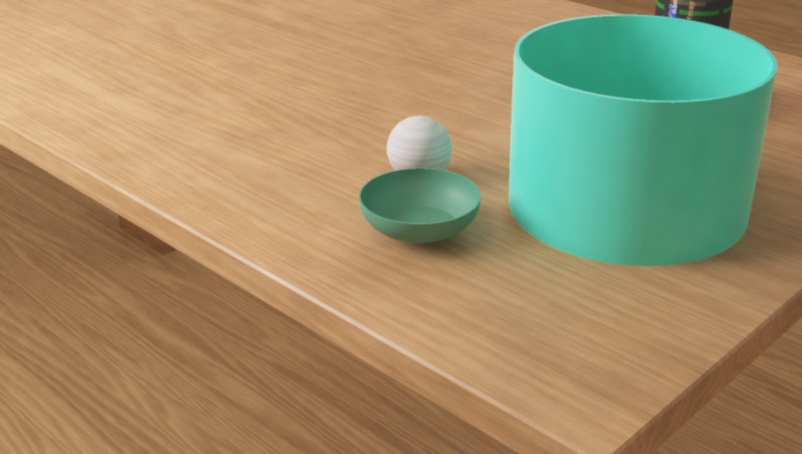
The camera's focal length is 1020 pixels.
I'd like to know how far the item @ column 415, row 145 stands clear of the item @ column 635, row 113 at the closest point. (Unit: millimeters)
54
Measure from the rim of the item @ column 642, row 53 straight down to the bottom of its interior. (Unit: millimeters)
130
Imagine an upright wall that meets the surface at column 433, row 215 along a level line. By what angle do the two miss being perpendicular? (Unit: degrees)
0
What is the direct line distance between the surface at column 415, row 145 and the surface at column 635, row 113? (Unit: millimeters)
212
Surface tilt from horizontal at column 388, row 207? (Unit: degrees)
35
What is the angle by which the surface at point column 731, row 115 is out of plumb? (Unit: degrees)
0
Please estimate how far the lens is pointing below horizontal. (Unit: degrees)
29
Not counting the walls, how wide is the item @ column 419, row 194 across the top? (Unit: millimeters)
94
